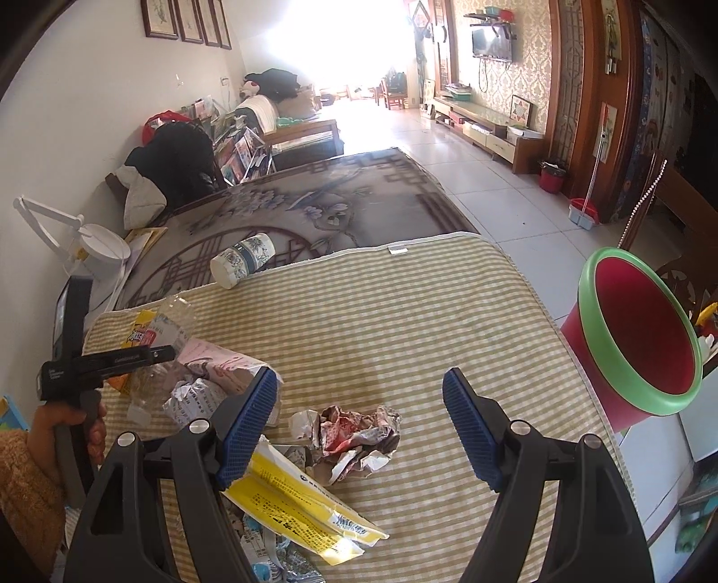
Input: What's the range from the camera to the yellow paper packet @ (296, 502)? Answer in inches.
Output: 5.8
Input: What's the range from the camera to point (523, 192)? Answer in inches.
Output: 71.6
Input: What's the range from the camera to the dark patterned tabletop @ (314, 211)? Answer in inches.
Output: 19.0
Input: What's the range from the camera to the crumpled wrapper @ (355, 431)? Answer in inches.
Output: 7.8
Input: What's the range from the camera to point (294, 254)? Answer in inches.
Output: 16.1
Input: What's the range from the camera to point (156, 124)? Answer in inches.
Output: 27.8
